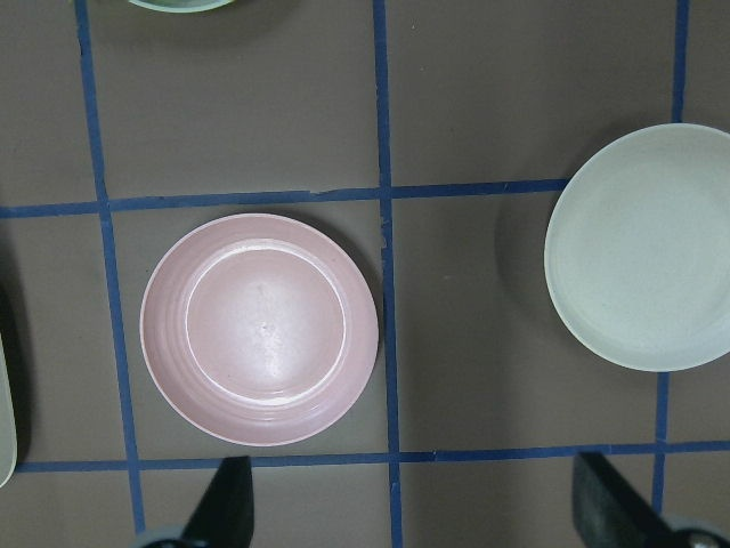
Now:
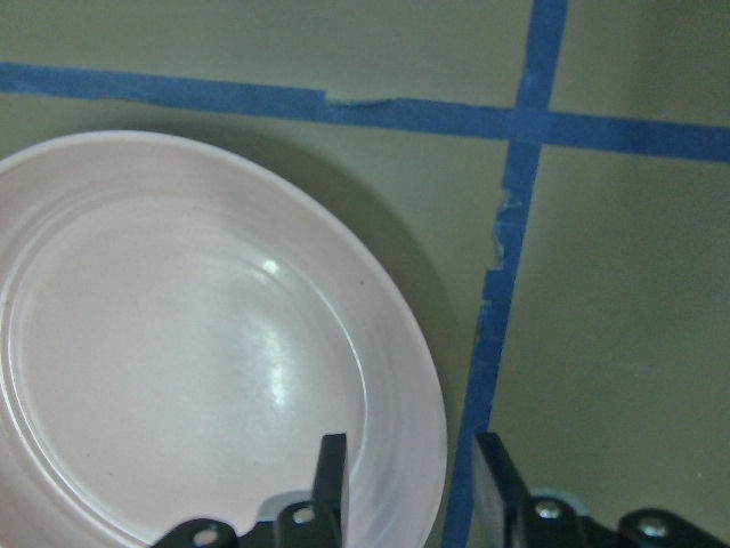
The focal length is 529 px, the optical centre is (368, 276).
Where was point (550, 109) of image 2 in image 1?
[391, 185]
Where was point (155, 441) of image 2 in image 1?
[249, 353]
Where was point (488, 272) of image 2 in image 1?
[381, 249]
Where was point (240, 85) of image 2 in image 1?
[275, 192]
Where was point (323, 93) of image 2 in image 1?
[308, 191]
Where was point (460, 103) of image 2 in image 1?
[359, 188]
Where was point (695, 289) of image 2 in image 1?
[457, 242]
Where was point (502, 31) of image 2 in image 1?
[370, 162]
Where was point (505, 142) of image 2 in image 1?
[378, 199]
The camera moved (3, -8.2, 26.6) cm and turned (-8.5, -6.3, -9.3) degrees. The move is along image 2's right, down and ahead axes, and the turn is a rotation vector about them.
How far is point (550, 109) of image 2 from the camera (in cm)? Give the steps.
In image 1: (391, 185)
Lens distortion: small
Corrected for the turn = (391, 185) rotated by (8.5, 6.3, 9.3) degrees = (473, 110)
Disparity in x = 473 − 550 = -77 px
Pixels from centre = 473 − 368 = 105 px
Depth = (focal length × move right − pixels from centre × move ahead) / disparity = (529 × 3 − 105 × 26.6) / (-77) = (1587 − 2793) / (-77) = -1206 / (-77) = 15.7 cm
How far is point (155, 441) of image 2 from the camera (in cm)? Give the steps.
In image 1: (249, 353)
Lens distortion: small
Corrected for the turn = (249, 353) rotated by (8.5, 6.3, 9.3) degrees = (305, 259)
Disparity in y = 259 − 441 = -182 px
Pixels from centre = 259 − 276 = -17 px
Depth = (focal length × move down − pixels from centre × move ahead) / disparity = (529 × (-8.2) − (-17) × 26.6) / (-182) = (-4337.8 − (-452.2)) / (-182) = -3885.6 / (-182) = 21.3 cm
